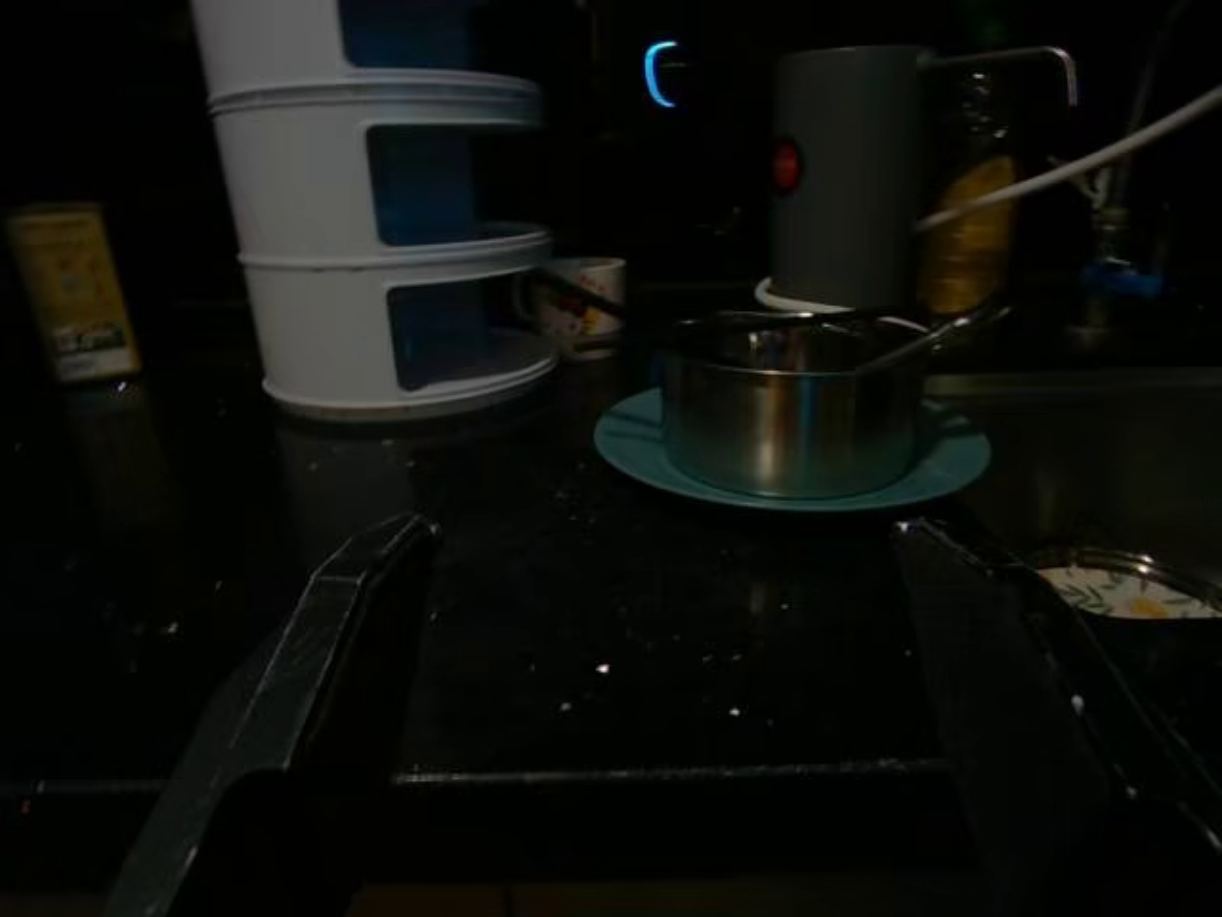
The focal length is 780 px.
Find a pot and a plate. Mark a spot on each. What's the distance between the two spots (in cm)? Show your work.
Pot: pixel (770, 415), depth: about 38.0 cm
Plate: pixel (951, 463), depth: about 39.6 cm
Difference across the image: about 10.0 cm
Depth difference = 39.6 - 38.0 = 1.6 cm
Distance = sqrt(difference across the image^2 + depth difference^2) = sqrt(10.0^2 + 1.6^2) = 10.1 cm
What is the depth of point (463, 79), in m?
0.49
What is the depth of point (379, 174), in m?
0.49
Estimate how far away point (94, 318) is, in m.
0.64
